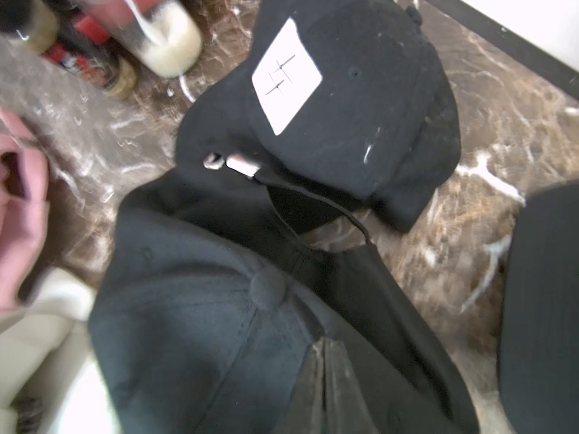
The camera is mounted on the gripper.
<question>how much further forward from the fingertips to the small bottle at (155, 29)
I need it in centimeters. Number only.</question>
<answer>20.6</answer>
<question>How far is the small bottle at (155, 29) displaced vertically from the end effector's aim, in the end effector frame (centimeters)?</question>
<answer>13.1 up</answer>
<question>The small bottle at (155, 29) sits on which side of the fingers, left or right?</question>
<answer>left</answer>
